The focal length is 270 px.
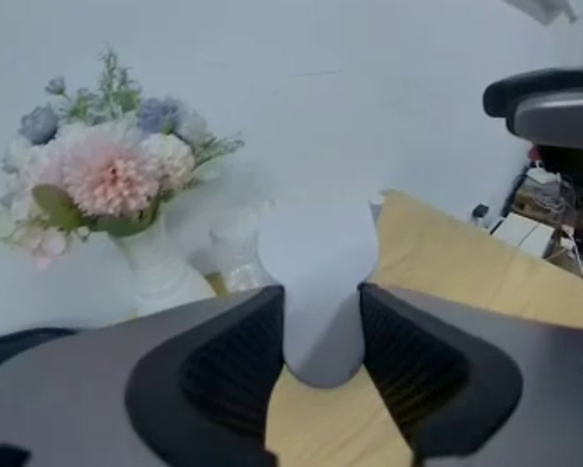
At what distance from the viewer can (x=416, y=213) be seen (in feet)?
1.797

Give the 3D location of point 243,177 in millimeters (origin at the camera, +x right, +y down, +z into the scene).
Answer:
(-78, -88, 423)

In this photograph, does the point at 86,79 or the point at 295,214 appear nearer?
the point at 295,214

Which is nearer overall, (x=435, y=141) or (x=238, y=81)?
(x=238, y=81)

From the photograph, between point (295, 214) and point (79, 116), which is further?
point (79, 116)

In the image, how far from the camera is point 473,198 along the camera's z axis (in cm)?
100.2

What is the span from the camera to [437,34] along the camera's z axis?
0.499 metres

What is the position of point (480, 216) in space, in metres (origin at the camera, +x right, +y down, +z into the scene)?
(0.842, -0.036, 1.056)

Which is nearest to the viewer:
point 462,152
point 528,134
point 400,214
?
point 528,134

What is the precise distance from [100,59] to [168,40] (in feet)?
0.291

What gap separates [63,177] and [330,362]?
185 millimetres

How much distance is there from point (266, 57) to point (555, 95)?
1.201ft

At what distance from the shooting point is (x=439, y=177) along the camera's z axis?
763mm

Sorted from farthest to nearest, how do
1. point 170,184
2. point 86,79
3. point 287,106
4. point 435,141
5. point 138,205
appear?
point 435,141
point 287,106
point 86,79
point 170,184
point 138,205

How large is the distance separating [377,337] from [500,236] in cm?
144.9

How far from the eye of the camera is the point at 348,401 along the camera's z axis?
11.74 inches

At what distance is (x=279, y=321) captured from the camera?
117mm

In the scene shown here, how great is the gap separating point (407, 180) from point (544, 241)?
1.027 metres

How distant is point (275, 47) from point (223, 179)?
22.1cm

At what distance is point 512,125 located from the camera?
0.402ft

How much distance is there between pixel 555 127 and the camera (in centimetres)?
10.5

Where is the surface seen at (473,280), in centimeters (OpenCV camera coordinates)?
(28.7, 9.0, 39.1)

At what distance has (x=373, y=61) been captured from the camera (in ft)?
1.448
